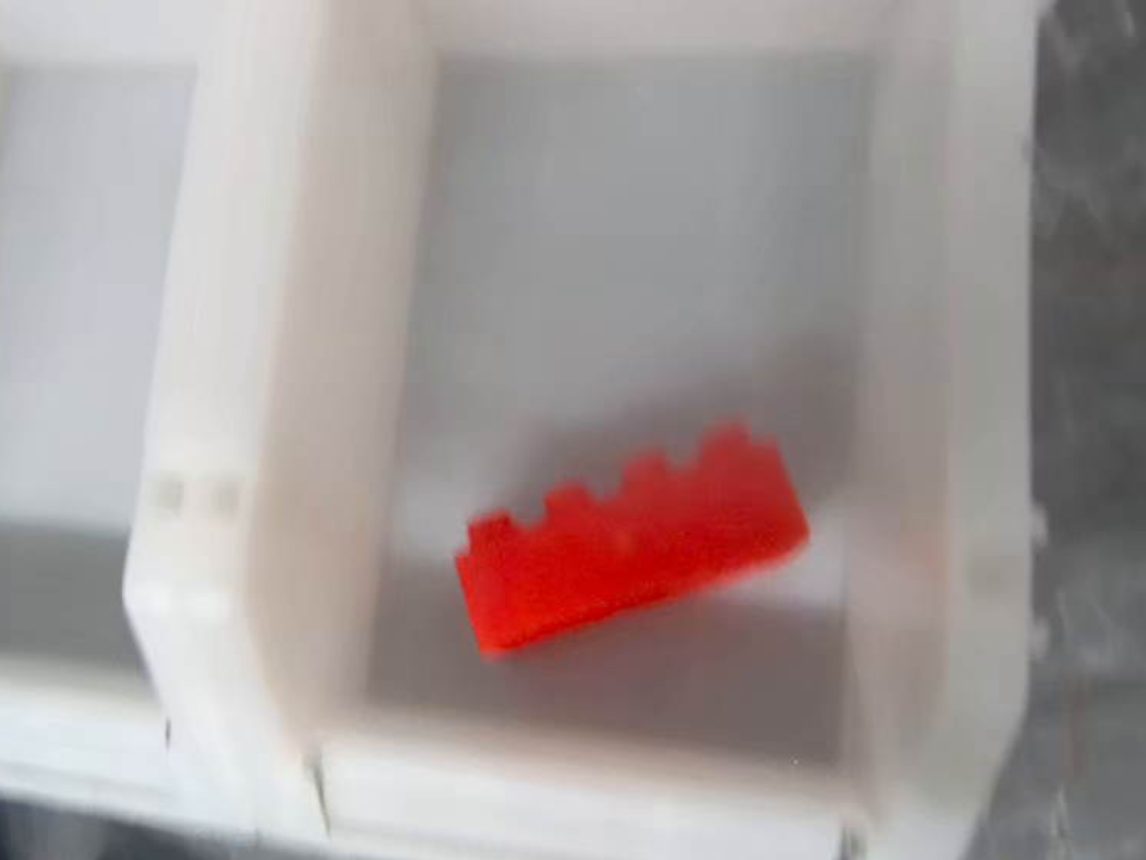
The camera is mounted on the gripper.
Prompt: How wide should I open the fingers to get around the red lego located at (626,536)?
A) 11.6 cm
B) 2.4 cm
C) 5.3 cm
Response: B

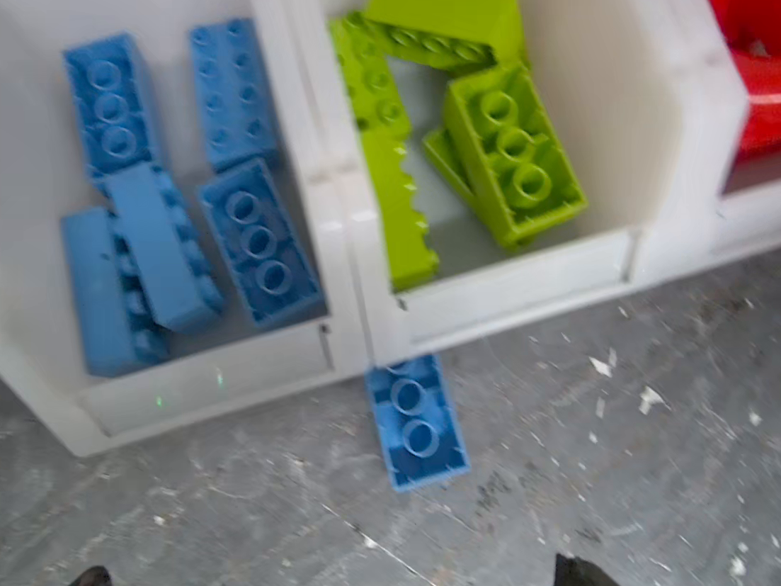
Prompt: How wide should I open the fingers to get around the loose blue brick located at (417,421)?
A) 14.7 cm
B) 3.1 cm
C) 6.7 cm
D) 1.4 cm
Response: B

